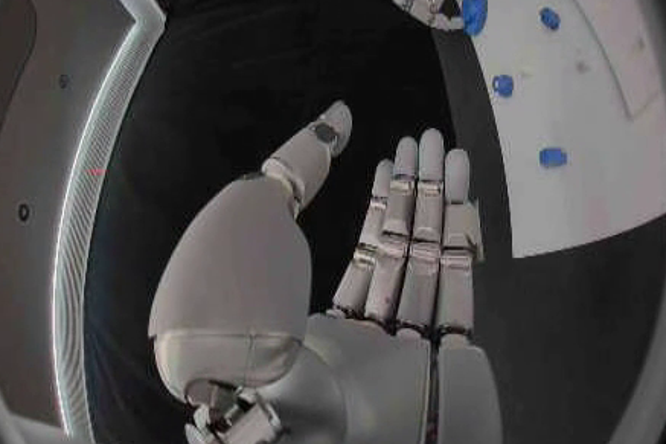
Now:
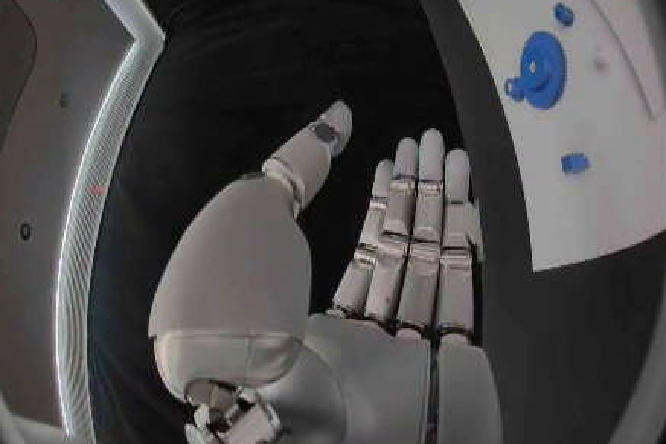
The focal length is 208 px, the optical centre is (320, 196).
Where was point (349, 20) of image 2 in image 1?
[350, 11]
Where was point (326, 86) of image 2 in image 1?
[326, 76]
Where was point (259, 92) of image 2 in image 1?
[259, 78]
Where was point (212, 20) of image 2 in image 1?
[213, 4]
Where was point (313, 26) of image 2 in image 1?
[314, 15]
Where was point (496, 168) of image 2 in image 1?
[484, 164]
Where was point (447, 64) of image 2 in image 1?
[444, 61]
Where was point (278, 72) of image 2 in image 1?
[278, 59]
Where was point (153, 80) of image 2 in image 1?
[152, 62]
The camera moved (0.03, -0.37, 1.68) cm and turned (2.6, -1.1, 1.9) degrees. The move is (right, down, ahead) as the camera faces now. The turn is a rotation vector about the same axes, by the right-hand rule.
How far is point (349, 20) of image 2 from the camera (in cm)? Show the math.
Match in image 1: (350, 11)
Lens distortion: too large to triangulate
Depth by eye: about 89.0 cm
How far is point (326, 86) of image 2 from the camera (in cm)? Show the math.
Match in image 1: (326, 76)
Lens distortion: too large to triangulate
Depth by eye: about 76.6 cm
